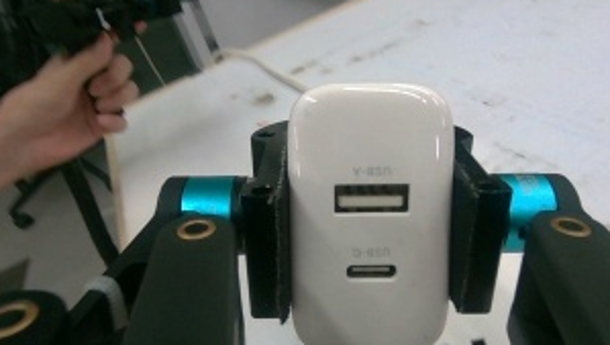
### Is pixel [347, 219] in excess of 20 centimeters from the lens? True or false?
false

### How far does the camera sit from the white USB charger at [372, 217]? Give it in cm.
about 9.1 centimeters

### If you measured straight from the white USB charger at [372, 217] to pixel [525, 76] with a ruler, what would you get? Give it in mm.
about 328 millimeters

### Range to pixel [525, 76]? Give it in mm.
about 359 millimeters

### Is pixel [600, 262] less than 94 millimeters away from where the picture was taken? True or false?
true

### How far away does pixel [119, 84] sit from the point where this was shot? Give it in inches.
about 15.4 inches

